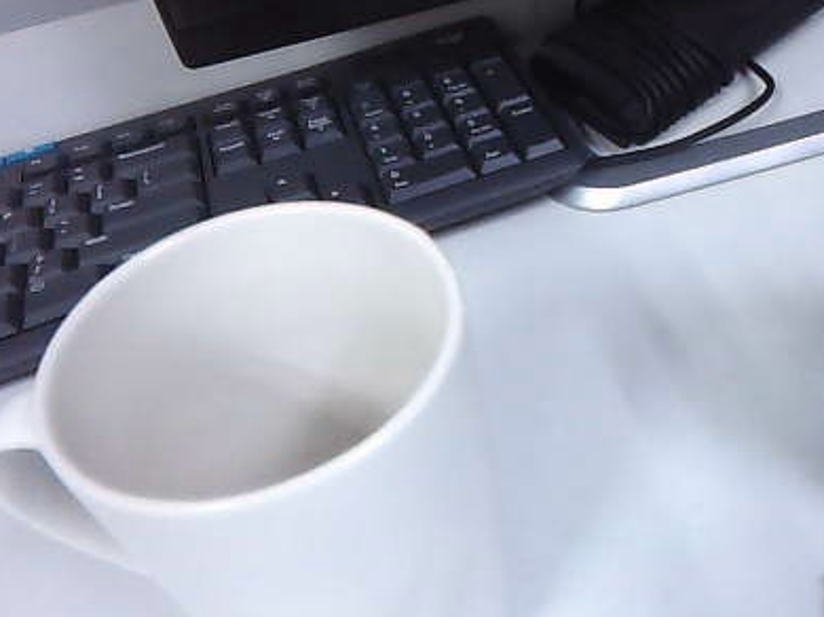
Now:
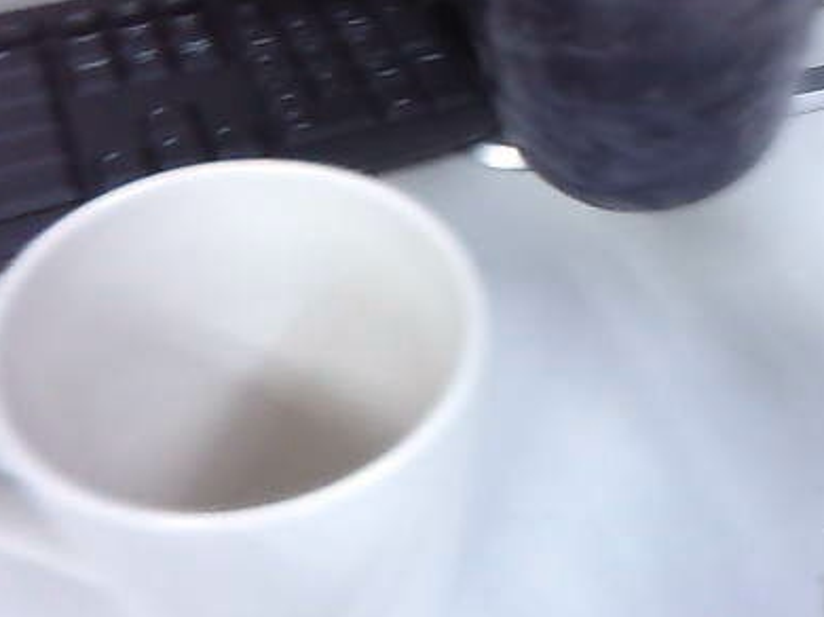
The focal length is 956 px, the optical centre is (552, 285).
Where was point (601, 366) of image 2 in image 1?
[683, 396]
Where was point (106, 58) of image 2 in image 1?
[243, 140]
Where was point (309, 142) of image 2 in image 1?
[411, 198]
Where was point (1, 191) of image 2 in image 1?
hidden
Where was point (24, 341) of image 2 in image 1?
[81, 370]
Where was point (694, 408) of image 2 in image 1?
[777, 435]
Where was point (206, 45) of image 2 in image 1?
[327, 121]
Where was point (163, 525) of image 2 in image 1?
[155, 518]
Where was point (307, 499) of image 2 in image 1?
[276, 496]
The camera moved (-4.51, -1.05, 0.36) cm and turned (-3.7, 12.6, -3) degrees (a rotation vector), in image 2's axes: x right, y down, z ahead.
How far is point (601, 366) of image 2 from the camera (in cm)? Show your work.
Match in image 1: (683, 396)
Lens distortion: small
Without the rotation = (683, 396) rotated by (3.7, -12.6, 3) degrees = (467, 334)
Disparity in x = 467 - 601 = -134 px
Pixels from centre = 467 - 552 = -85 px
Depth = (focal length * move right - pixels from centre * move ahead) / disparity = (956 * (-4.51) - (-85) * 0.36) / (-134) = (-4311.56 - (-30.6)) / (-134) = -4280.96 / (-134) = 31.9 cm
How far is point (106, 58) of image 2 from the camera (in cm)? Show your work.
Match in image 1: (243, 140)
Lens distortion: small
Without the rotation = (243, 140) rotated by (3.7, -12.6, 3) degrees = (-6, 33)
Disparity in x = -6 - 106 = -112 px
Pixels from centre = -6 - 552 = -558 px
Depth = (focal length * move right - pixels from centre * move ahead) / disparity = (956 * (-4.51) - (-558) * 0.36) / (-112) = (-4311.56 - (-200.88)) / (-112) = -4110.68 / (-112) = 36.7 cm
